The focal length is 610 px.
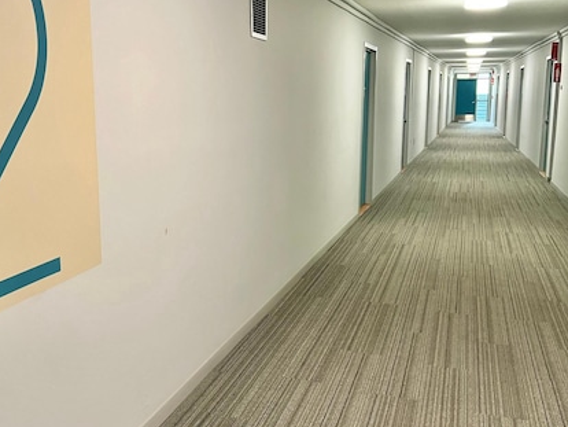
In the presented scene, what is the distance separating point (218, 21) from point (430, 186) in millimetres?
7094

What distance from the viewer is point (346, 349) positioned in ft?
12.1

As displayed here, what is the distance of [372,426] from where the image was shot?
112 inches

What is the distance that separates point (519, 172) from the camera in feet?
36.5

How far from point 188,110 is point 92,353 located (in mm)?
1220

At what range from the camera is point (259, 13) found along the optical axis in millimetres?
3692

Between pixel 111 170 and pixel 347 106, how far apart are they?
4429mm

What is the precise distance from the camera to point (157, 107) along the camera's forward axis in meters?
2.54

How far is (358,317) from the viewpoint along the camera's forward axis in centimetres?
419

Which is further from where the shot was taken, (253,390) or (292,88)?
(292,88)

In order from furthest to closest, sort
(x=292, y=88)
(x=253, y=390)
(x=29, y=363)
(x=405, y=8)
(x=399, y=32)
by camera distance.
(x=399, y=32) → (x=405, y=8) → (x=292, y=88) → (x=253, y=390) → (x=29, y=363)

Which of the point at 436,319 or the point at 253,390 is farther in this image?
the point at 436,319

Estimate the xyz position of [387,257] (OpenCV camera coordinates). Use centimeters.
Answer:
(94, 40, 570)

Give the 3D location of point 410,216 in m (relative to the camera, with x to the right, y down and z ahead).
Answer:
(1.51, 0.03, 7.50)

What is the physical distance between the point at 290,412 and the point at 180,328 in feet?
2.15

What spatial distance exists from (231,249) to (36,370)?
1727 millimetres

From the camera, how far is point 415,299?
4.55 metres

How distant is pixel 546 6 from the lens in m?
6.61

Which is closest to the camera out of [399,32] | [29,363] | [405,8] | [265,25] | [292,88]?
[29,363]

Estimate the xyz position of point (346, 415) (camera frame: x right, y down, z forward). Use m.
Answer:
(0.29, 0.95, 2.94)

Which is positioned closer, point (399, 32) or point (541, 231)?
point (541, 231)

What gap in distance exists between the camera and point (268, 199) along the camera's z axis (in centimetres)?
413

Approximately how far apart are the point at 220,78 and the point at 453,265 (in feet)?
10.1
